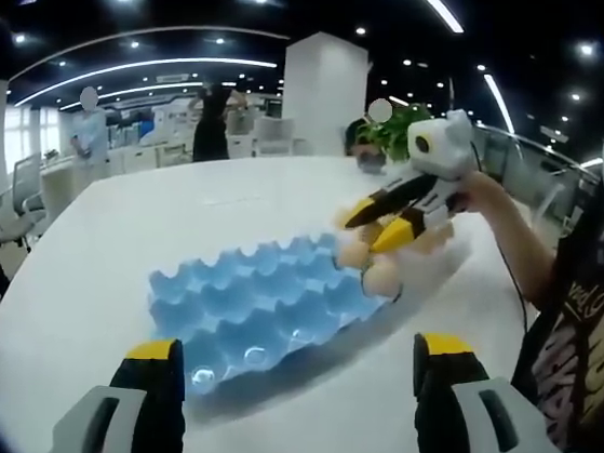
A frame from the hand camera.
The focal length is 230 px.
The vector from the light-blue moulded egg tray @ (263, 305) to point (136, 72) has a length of 5.43 m.
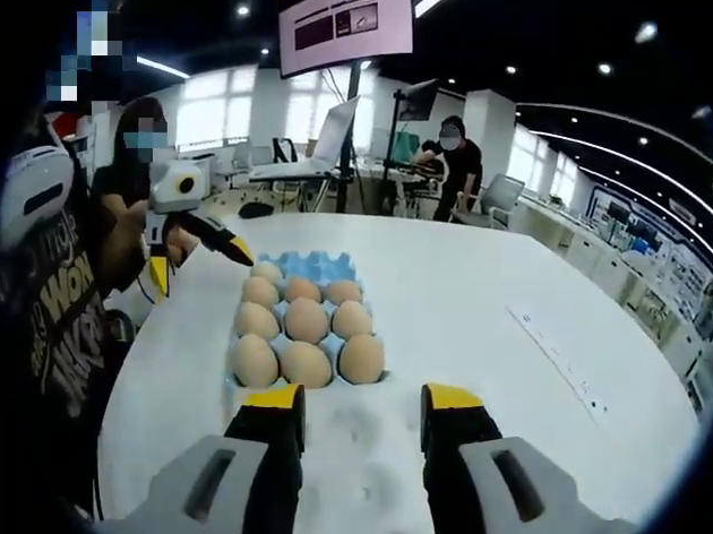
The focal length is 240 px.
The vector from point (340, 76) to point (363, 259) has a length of 4.32 m.
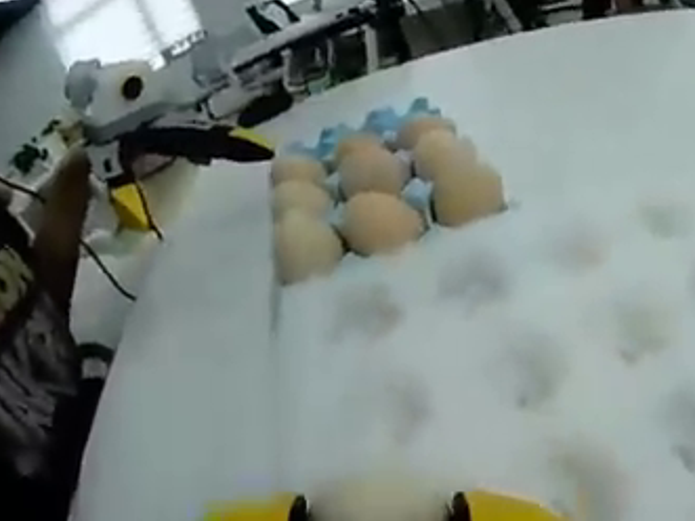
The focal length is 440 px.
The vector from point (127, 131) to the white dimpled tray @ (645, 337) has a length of 0.43 m.
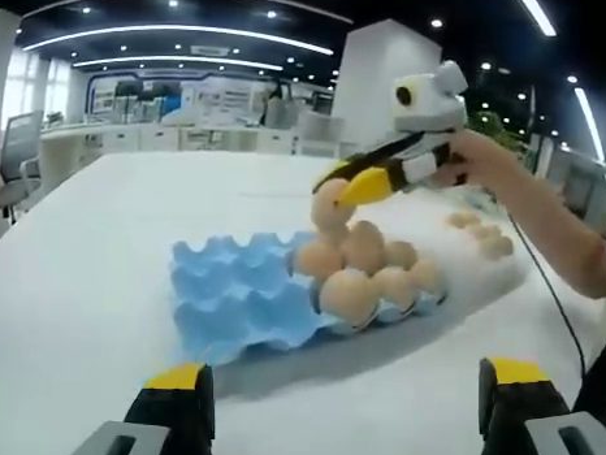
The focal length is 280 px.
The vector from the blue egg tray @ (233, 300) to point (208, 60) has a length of 5.24 m.
